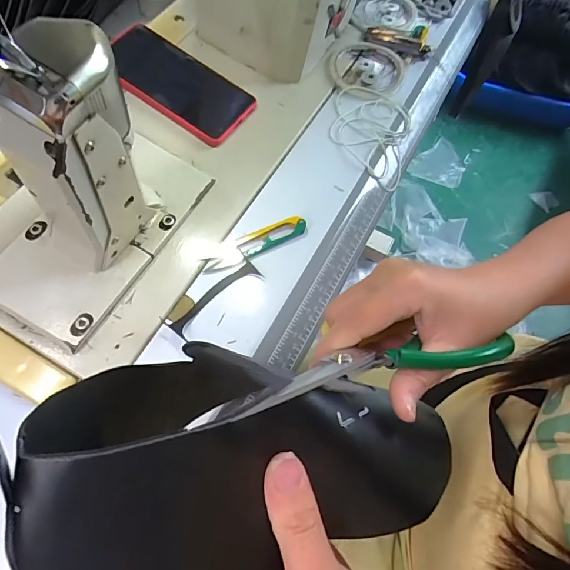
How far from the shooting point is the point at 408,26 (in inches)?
19.77

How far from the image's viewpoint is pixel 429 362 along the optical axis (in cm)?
21.1

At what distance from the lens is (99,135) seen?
229 mm

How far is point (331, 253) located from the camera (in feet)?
1.27

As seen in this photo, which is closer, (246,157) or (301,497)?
(301,497)

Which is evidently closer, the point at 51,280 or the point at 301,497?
the point at 301,497

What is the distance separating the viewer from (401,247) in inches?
49.66

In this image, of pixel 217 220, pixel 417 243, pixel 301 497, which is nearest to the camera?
pixel 301 497

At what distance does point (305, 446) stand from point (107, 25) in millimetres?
591

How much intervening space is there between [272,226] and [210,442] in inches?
10.23

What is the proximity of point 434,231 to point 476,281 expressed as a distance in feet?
3.70

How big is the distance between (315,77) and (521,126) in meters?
1.34

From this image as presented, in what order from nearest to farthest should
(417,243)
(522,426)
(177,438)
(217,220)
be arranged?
(177,438), (522,426), (217,220), (417,243)

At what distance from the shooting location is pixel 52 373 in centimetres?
31.5

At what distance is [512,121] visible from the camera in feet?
4.69

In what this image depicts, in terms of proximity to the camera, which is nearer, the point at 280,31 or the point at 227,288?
the point at 227,288

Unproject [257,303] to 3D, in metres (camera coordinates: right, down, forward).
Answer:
(-0.024, 0.015, 0.353)

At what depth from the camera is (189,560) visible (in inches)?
5.74

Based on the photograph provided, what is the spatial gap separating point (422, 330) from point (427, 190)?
1239 millimetres

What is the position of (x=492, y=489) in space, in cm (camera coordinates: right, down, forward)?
(15.0, 14.7, 30.5)

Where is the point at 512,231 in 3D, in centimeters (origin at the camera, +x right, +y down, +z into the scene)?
(72.0, -17.3, 128.5)

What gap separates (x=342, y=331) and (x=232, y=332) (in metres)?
0.14

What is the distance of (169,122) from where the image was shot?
0.41m
